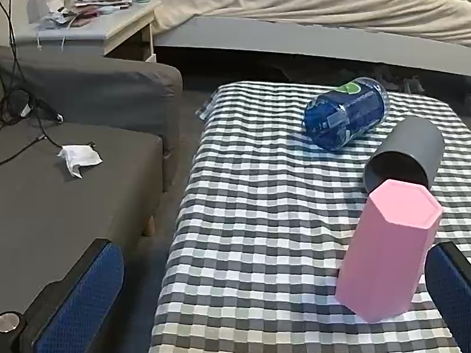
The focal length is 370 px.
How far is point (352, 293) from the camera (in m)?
0.26
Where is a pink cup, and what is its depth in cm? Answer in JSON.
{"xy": [382, 266], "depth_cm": 23.5}
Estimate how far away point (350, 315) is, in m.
0.26
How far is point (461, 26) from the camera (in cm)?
144.5
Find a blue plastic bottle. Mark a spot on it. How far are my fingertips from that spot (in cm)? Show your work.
Where the fingertips would meet: pixel (271, 235), depth: about 13.1 cm
Blue plastic bottle: pixel (345, 113), depth: about 43.2 cm
Ahead = object depth - fingertip depth = 43.2 - 13.1 = 30.1 cm
Right of the fingertips: about 8.6 cm
Down from the fingertips: about -6.4 cm
Distance = sqrt(ahead^2 + right^2 + down^2) = sqrt(30.1^2 + 8.6^2 + (-6.4)^2) = 32.0 cm
